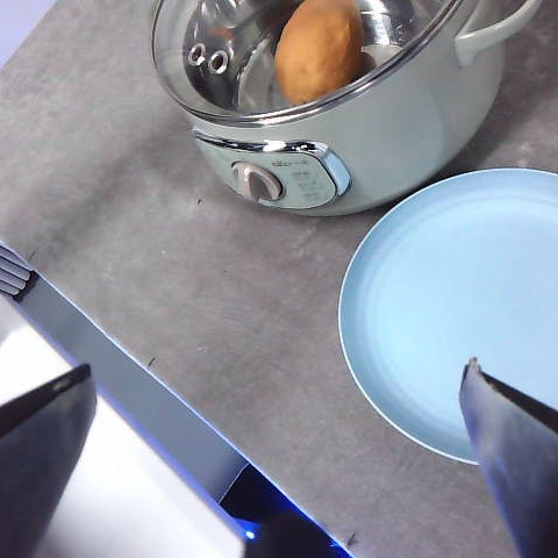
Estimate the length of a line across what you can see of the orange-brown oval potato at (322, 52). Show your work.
Physical size ≈ 6.4 cm
Edges: (277, 52), (360, 52)
Apparent size = 360 − 277 = 83 px
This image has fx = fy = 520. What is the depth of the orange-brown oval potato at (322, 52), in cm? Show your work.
Distance from the camera = focal length × physical size ÷ apparent size = 520 × 6.4 ÷ 83 = 40.1 cm
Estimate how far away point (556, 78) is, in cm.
41.1
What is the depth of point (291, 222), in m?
0.459
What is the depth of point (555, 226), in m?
0.360
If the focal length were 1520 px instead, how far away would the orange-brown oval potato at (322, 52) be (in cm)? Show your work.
Distance from the camera = focal length × physical size ÷ apparent size = 1520 × 6.4 ÷ 83 = 117.2 cm
